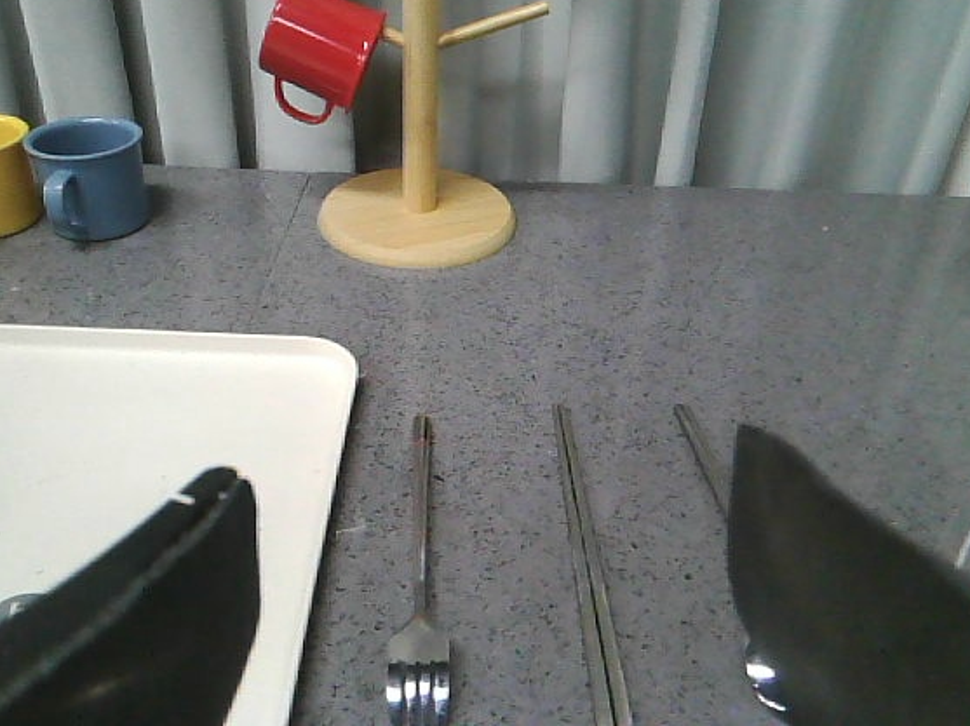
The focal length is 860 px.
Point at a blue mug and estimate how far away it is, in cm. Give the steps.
Position in the image: (87, 159)
Opposite edges: (81, 116), (93, 239)
Size in pixels = sqrt((93 - 81)**2 + (239 - 116)**2) = 124 px
Real size ~ 9.2 cm
Depth = focal length * real size / size in pixels = 860 * 9.2 / 124 = 63.8 cm
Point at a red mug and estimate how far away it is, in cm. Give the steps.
Position in the image: (319, 37)
Opposite edges: (263, 35), (363, 74)
Size in pixels = sqrt((363 - 263)**2 + (74 - 35)**2) = 107 px
Real size ~ 6.9 cm
Depth = focal length * real size / size in pixels = 860 * 6.9 / 107 = 55.5 cm
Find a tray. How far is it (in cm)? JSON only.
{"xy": [67, 430], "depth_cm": 44.2}
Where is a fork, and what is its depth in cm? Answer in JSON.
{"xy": [415, 648], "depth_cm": 34.6}
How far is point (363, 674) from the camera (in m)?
0.337
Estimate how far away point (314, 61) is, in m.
0.575
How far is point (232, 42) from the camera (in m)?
0.711
